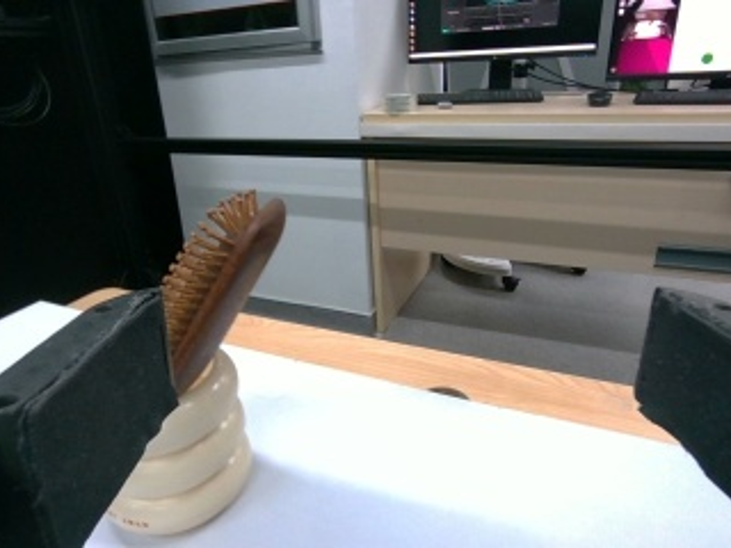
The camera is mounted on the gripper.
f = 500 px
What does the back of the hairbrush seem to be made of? It seems to be made of brown wood.
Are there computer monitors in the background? Yes, two monitors are visible on the desk in the background.
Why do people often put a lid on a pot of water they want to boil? A lid traps heat, so the water boils faster.
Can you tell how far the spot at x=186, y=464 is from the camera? 0.30 m
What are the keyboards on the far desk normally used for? They are normally used for typing on a computer.
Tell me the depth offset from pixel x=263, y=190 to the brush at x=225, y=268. -1.41 m
